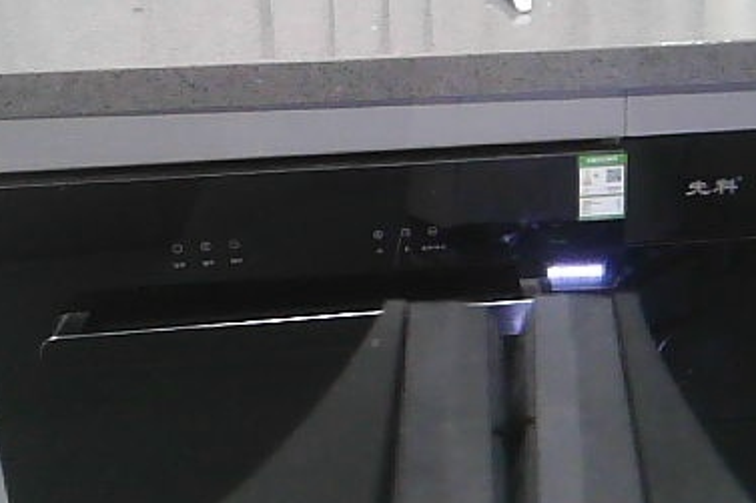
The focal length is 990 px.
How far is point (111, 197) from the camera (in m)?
0.867
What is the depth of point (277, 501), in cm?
7.7
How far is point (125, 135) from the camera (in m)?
0.859
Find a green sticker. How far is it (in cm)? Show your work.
Position in the image: (602, 181)
Endpoints: (602, 153), (602, 219)
Apparent size = 219 - 153 = 66 px
True size ~ 6.5 cm
Distance = focal length * true size / apparent size = 990 * 6.5 / 66 = 97.5 cm
